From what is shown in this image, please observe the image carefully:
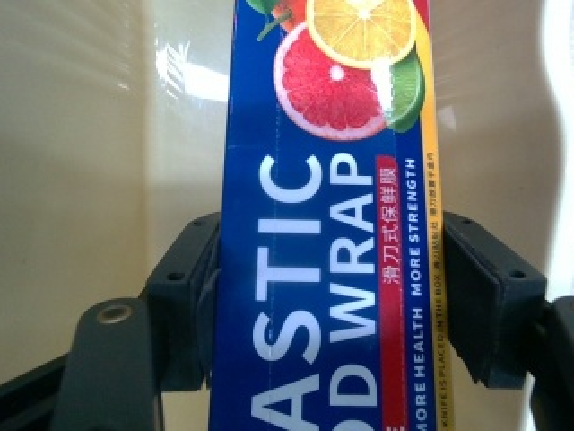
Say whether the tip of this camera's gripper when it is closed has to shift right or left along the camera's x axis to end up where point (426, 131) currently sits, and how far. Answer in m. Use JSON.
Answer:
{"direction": "right", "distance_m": 0.023}

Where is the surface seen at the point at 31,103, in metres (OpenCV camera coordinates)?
(-0.075, -0.033, 0.115)

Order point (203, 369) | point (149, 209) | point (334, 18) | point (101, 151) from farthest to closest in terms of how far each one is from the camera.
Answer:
point (149, 209) > point (101, 151) > point (334, 18) > point (203, 369)

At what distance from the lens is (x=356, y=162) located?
92 mm

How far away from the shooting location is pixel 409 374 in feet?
0.27

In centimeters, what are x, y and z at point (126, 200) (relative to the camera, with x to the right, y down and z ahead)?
(-8.1, -0.8, 19.8)

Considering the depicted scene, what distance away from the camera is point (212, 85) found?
23.0 cm

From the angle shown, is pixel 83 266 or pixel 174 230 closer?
pixel 83 266

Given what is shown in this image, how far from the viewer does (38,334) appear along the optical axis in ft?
0.40

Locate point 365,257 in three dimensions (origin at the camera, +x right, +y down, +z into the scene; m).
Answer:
(0.018, 0.009, 0.088)

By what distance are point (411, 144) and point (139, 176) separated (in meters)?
0.17

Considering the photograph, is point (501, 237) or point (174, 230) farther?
point (174, 230)

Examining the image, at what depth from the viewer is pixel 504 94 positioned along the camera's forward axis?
0.425 ft

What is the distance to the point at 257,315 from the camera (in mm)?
84

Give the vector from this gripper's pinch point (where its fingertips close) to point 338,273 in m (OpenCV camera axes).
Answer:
(0.001, 0.005, -0.027)

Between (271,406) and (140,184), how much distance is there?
0.17 metres

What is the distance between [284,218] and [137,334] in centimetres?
4.0

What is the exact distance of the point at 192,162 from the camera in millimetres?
236

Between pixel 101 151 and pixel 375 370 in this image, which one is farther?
pixel 101 151

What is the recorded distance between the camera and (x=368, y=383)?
0.08 m

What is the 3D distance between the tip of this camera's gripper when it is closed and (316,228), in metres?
0.03

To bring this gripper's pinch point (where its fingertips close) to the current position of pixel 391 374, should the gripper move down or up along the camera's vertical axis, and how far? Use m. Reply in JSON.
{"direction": "down", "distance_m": 0.026}

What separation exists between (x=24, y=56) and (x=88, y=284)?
8.6 centimetres

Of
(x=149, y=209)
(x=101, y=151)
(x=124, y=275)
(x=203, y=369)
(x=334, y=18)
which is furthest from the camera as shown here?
(x=149, y=209)

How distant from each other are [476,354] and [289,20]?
0.290 feet

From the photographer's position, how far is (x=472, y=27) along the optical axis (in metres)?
0.15

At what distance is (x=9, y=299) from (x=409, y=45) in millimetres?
126
